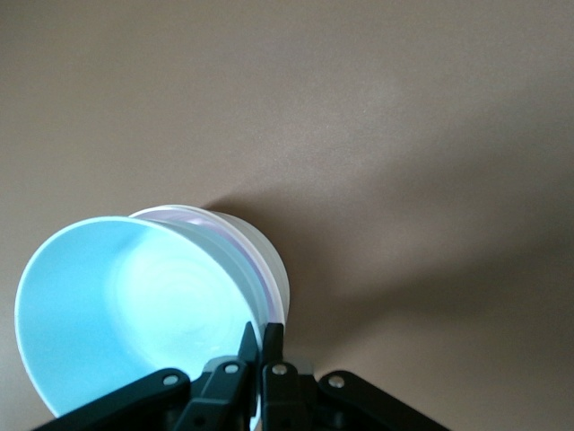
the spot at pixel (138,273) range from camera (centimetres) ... 19.4
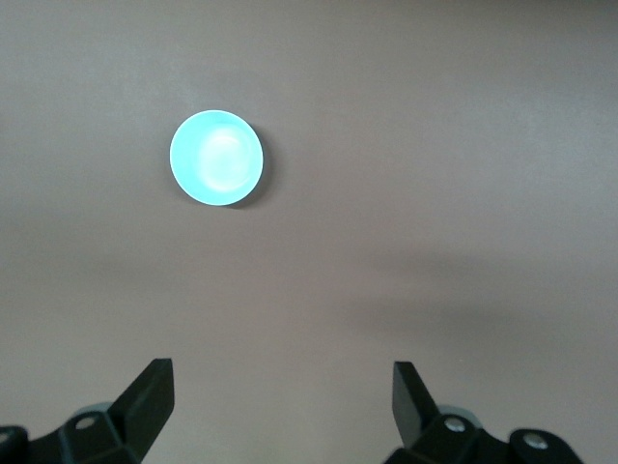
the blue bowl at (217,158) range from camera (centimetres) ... 51.2
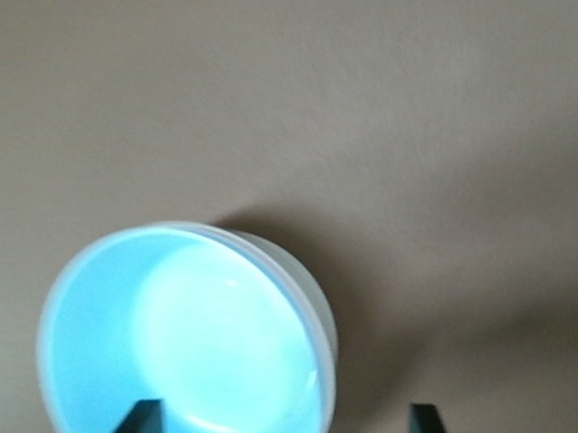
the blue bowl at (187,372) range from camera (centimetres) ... 26.6
